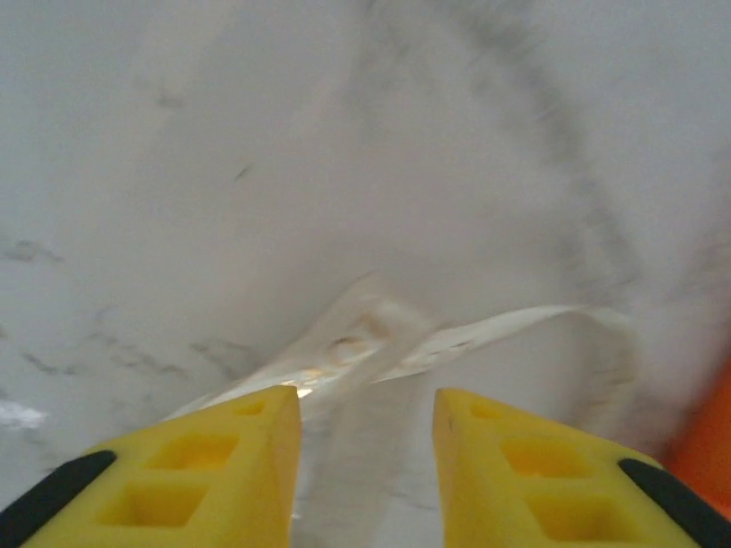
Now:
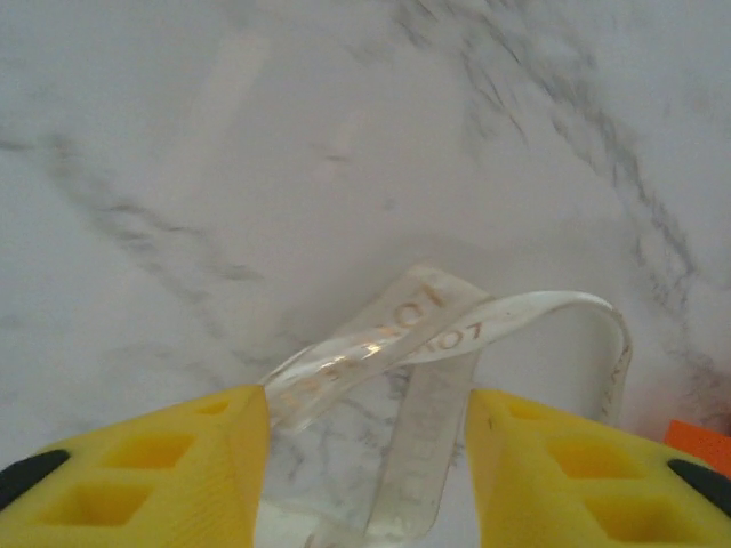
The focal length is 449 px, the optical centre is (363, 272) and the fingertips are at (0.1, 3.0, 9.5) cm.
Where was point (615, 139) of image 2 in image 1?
[553, 106]
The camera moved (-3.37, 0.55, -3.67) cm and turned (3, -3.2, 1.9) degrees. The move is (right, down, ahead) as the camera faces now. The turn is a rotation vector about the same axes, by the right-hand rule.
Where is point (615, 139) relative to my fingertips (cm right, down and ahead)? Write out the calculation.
Match in image 1: (553, 106)
Lens distortion: small
With the camera's turn undone = (553, 106) rotated by (-3, 3.2, -1.9) degrees = (574, 122)
Shift in x = 574 - 615 = -41 px
Pixels from centre = 574 - 363 = 211 px
Depth = (focal length · move right - pixels from centre · move ahead) / shift = (449 · (-3.37) - 211 · (-3.67)) / (-41) = (-1513.13 - (-774.37)) / (-41) = -738.76 / (-41) = 18.0 cm
Right of the camera = (x - centre x) · depth / focal length = (615 - 363) · 18.0 / 449 = 10.1 cm
Down from the camera = (y - centre y) · depth / focal length = (139 - 272) · 18.0 / 449 = -5.3 cm
Offset = (right, down, depth) - fingertips = (10.1, -5.3, 18.0) - (0.1, 3.0, 9.5) = (10.0, -8.3, 8.5) cm
If I closed now, would that point be between the fingertips? no
